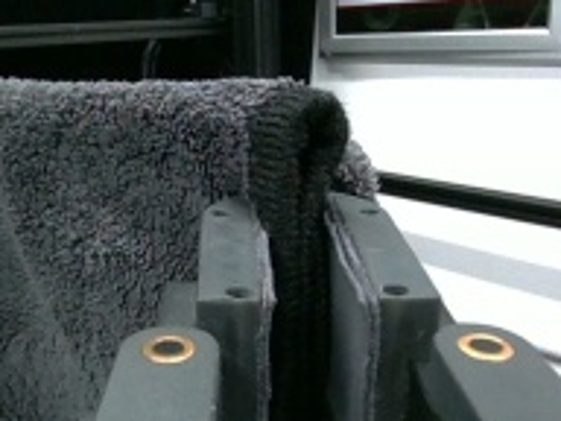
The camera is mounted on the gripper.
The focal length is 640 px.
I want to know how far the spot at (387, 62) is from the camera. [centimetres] Approx. 153.3 centimeters
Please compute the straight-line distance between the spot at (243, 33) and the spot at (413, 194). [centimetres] Approx. 53.1 centimeters
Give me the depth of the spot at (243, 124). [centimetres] Approx. 10.8 centimeters
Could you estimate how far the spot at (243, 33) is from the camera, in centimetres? Approx. 141.5 centimeters
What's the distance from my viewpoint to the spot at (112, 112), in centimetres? Approx. 13.6 centimeters
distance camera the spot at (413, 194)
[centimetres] Approx. 121.5 centimeters
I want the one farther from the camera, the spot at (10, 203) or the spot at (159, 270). The spot at (10, 203)
